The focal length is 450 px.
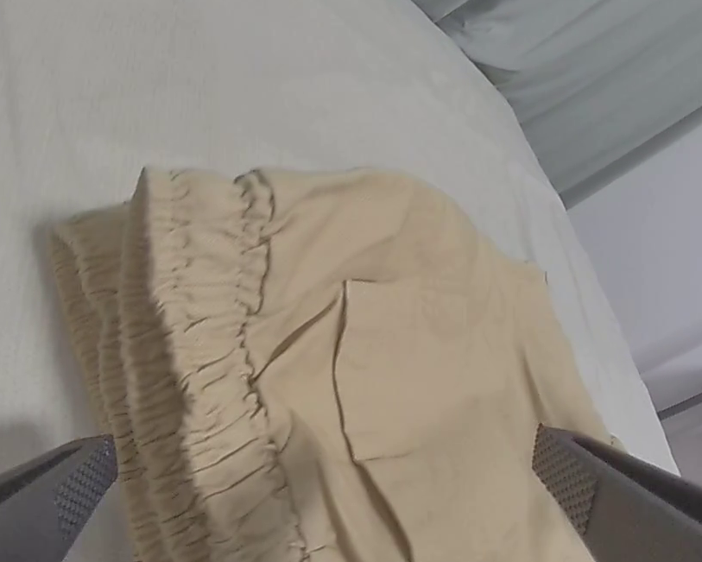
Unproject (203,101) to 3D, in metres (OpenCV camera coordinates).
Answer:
(-0.077, -0.093, 0.213)

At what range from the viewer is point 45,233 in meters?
0.126

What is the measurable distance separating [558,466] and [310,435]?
0.066 metres

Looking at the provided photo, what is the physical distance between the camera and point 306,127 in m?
0.281

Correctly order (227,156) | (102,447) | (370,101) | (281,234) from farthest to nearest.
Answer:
(370,101) > (227,156) > (281,234) > (102,447)

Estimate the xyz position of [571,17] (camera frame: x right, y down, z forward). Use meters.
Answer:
(0.726, -0.818, 1.209)

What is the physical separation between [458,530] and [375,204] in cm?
12.9

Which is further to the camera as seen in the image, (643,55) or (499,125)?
(643,55)

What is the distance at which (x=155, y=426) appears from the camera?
0.321 feet

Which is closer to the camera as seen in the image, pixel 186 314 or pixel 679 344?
pixel 186 314

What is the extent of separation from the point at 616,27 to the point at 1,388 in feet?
5.808

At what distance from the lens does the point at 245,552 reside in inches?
3.62

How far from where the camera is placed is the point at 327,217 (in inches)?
5.37

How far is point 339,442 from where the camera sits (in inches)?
6.06

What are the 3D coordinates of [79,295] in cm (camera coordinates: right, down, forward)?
(-8.1, 0.6, 12.1)

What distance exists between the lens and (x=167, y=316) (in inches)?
3.76

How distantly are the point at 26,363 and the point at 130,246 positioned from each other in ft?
0.168

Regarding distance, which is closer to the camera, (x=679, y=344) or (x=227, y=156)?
(x=227, y=156)

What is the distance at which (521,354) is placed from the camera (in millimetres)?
339

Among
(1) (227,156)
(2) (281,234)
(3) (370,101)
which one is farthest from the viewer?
(3) (370,101)

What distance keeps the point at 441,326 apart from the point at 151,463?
0.528ft

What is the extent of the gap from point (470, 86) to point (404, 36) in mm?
333

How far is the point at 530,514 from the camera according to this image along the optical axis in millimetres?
221
